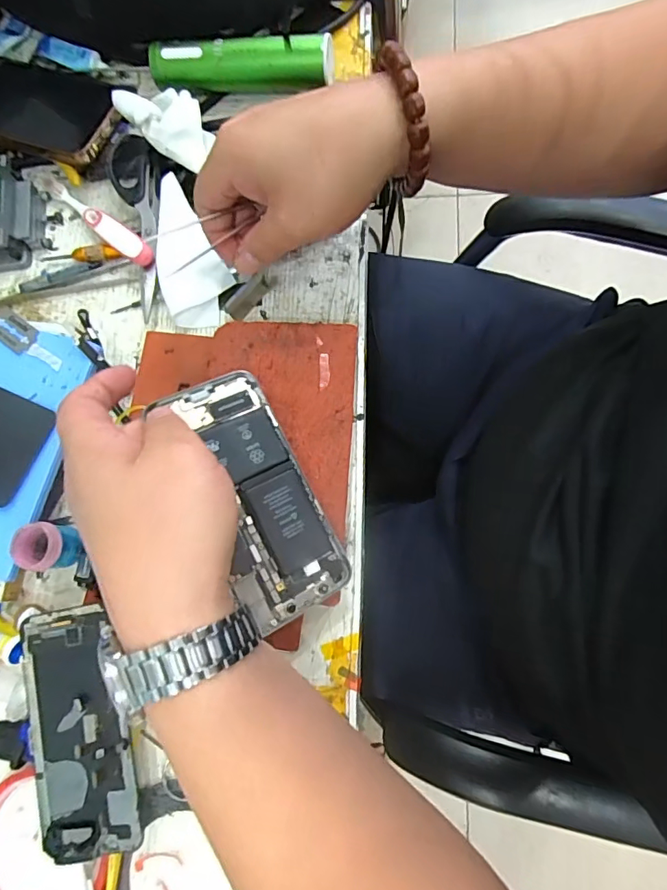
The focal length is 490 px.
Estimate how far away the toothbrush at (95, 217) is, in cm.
38.3
